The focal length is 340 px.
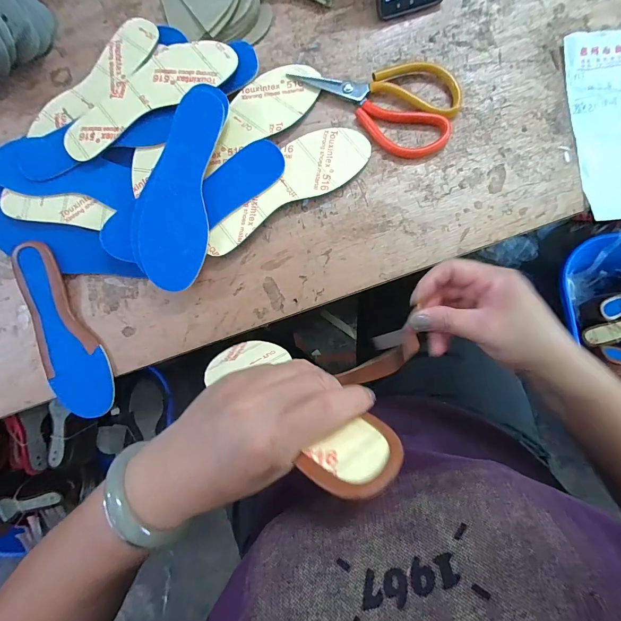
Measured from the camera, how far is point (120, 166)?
0.38 m

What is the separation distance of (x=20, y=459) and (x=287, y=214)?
1007 mm

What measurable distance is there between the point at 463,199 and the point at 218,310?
294 mm

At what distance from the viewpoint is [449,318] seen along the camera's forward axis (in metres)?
0.28

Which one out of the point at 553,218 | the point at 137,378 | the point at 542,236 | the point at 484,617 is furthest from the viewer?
the point at 542,236

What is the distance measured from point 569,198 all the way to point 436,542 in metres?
0.36

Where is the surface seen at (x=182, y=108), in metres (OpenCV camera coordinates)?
(-0.139, -0.220, 0.367)

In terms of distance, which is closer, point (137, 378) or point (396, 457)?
point (396, 457)

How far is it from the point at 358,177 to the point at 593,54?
282 millimetres

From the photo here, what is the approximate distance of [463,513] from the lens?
18.8 cm

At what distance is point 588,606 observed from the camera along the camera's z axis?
0.15 meters

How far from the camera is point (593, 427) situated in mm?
294

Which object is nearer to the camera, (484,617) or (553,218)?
(484,617)

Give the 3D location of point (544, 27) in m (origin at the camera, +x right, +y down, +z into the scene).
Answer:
(0.260, -0.314, 0.376)

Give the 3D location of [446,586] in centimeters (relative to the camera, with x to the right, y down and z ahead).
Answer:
(6.8, 13.9, 17.0)

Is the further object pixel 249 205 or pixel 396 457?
pixel 249 205

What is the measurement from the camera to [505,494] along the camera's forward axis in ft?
0.63

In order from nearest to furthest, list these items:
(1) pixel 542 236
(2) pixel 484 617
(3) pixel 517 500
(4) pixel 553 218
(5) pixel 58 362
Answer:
1. (2) pixel 484 617
2. (3) pixel 517 500
3. (4) pixel 553 218
4. (5) pixel 58 362
5. (1) pixel 542 236

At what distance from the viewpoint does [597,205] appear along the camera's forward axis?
0.34m

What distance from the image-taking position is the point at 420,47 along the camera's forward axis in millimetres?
391

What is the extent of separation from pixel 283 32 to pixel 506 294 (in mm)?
402

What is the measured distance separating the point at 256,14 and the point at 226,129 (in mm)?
156

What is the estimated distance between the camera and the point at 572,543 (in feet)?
0.55
